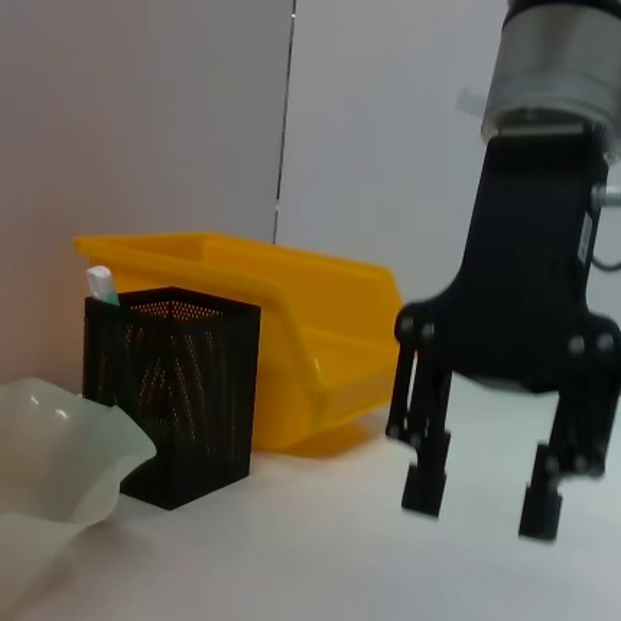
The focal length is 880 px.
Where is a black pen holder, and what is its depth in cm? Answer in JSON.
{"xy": [172, 394], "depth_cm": 48.3}
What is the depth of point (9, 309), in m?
0.639
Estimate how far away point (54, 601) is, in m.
0.393
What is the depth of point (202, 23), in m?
0.778
